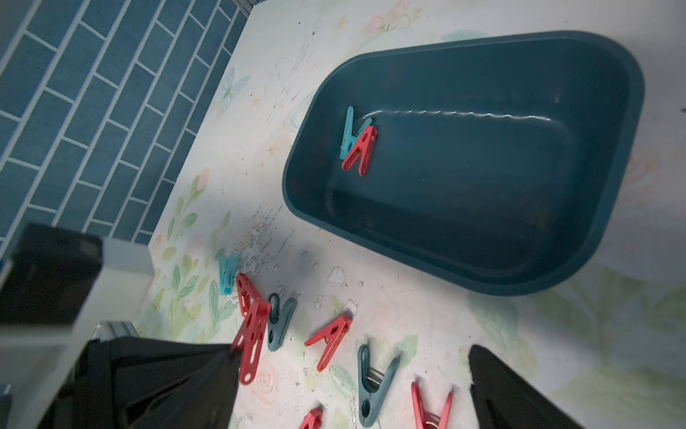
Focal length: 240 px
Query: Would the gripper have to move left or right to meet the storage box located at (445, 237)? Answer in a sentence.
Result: To line up with the storage box located at (445, 237), the gripper must shift right.
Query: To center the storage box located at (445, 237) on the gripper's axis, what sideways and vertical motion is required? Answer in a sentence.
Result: To line the gripper up with the storage box located at (445, 237) in its own frame, it should move 8.8 cm to the right and 2.1 cm down.
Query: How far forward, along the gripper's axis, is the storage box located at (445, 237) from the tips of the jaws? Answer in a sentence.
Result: The gripper's remaining advance to be level with the storage box located at (445, 237) is 12.7 cm.
